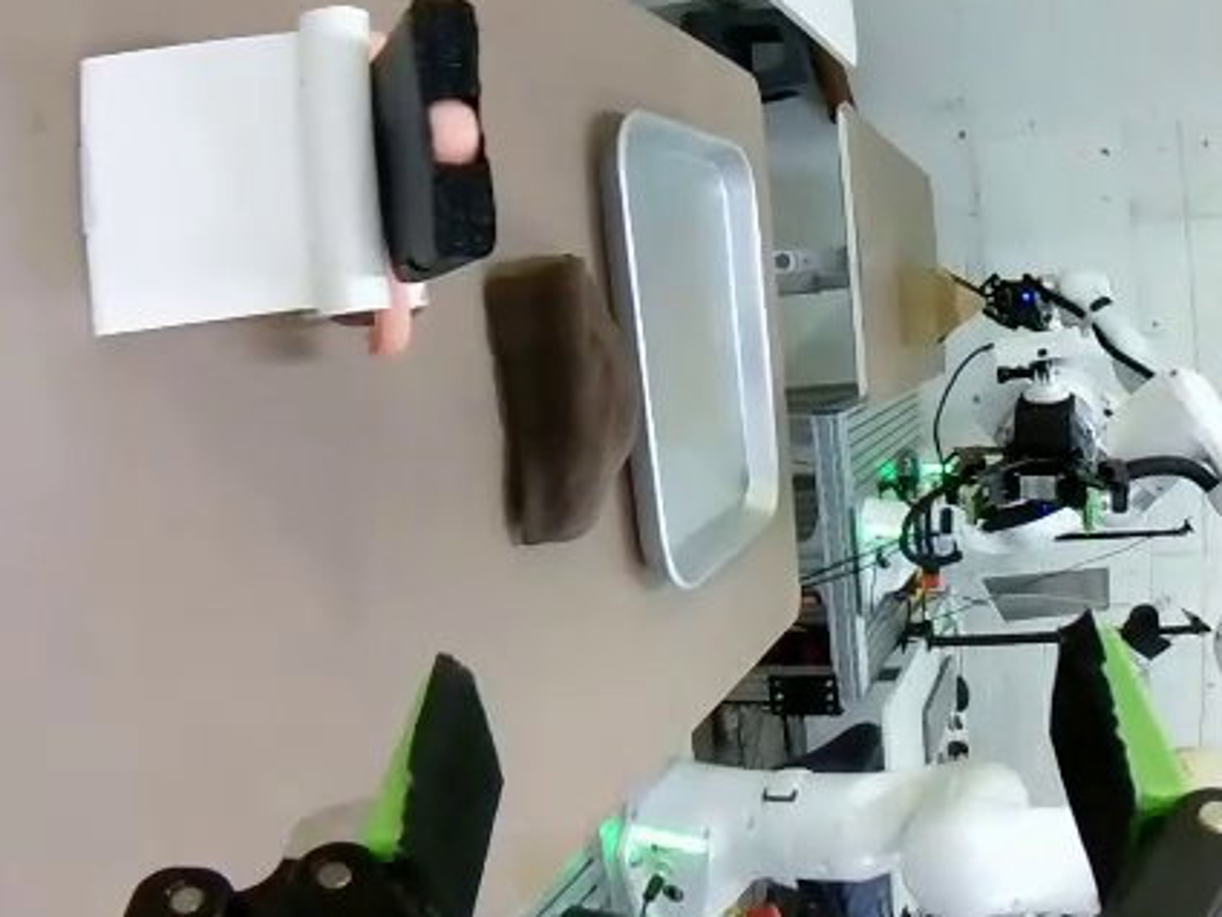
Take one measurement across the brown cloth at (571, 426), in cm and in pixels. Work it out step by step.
True span ≈ 16.8 cm
Endpoints: (552, 259), (583, 531)
Span in the image = sqrt((583 - 552)^2 + (531 - 259)^2) = 274 px
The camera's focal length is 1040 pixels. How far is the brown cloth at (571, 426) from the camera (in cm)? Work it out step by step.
Depth = focal length * true span / span in the image = 1040 * 16.8 / 274 = 63.8 cm
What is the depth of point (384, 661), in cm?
47.3
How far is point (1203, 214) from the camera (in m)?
3.676
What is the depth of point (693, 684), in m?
0.849
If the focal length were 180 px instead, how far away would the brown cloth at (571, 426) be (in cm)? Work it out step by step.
Depth = focal length * true span / span in the image = 180 * 16.8 / 274 = 11.0 cm
